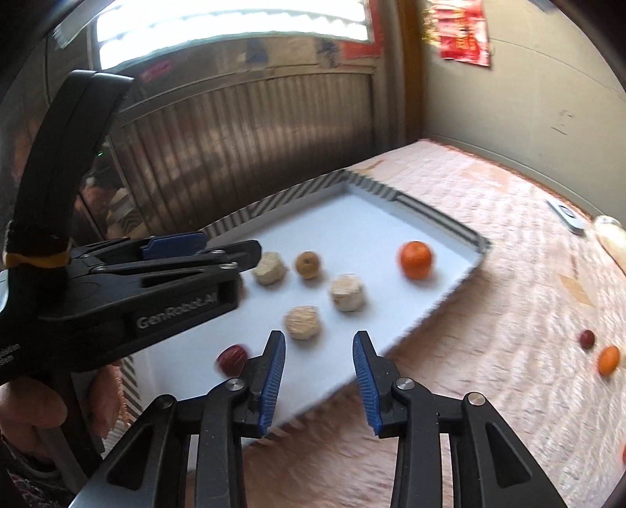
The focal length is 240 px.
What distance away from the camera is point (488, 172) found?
37.8 cm

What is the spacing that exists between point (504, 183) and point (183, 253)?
0.535m

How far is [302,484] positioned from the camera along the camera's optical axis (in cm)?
10.8

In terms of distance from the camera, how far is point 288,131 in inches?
16.51

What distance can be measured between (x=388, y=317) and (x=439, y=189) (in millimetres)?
265

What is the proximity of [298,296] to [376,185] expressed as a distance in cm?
17.5

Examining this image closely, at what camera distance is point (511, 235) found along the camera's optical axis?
0.781 feet

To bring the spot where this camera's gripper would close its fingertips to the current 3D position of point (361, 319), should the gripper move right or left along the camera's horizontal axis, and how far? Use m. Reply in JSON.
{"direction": "right", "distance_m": 0.036}

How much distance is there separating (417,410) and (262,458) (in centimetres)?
11.7

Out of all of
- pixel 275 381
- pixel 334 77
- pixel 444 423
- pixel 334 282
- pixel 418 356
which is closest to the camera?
pixel 444 423

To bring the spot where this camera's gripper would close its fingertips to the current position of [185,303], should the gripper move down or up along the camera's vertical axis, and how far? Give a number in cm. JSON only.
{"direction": "up", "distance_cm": 2.8}

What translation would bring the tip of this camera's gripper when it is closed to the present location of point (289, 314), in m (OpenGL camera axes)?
(-0.020, 0.009, -0.052)

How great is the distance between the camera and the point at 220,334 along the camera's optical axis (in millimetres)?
193

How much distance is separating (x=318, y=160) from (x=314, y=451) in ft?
1.794

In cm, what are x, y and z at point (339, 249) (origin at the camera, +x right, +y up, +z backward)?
(2.7, 3.0, -25.0)

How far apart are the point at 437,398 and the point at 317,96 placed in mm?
555

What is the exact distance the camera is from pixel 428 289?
0.651ft

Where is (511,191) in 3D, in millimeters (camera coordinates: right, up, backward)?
(373, 163, -319)

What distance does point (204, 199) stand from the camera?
375 mm

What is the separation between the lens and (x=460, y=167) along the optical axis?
395mm

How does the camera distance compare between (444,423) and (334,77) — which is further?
(334,77)

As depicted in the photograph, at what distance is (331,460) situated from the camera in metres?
0.118

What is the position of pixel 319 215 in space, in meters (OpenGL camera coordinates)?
(0.007, 0.078, -0.297)

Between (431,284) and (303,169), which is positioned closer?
(431,284)

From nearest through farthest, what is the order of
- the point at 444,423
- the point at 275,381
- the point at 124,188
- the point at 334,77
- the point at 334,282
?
the point at 444,423
the point at 275,381
the point at 334,282
the point at 124,188
the point at 334,77

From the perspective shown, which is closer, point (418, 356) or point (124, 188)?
point (418, 356)

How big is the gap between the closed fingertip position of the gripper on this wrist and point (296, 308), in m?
0.058
